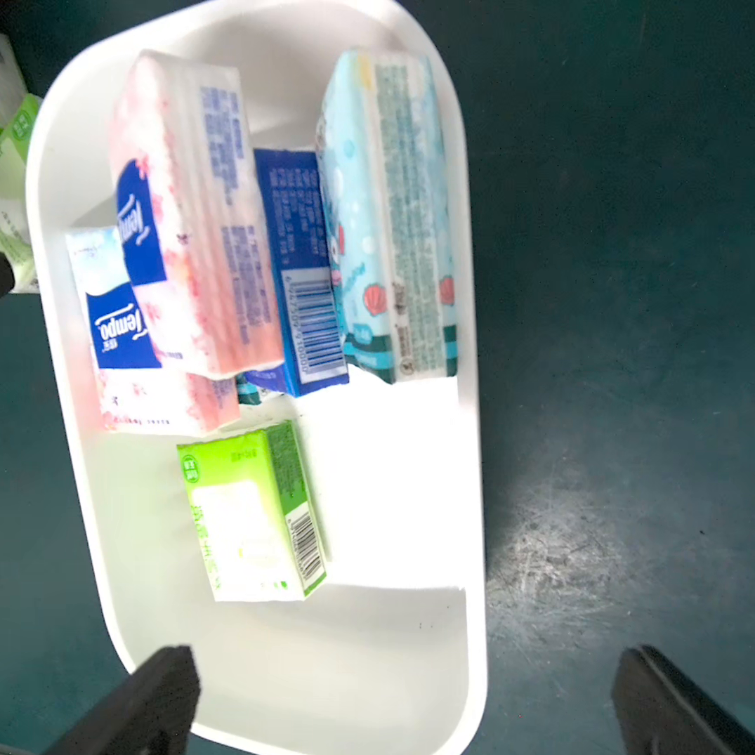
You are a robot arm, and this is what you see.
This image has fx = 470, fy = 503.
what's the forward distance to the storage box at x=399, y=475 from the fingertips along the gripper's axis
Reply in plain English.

Looks like 4.9 inches.

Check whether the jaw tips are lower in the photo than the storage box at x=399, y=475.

Yes.

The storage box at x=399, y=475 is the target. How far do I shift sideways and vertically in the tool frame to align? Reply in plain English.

Move 0.1 inches left and 1.4 inches down.

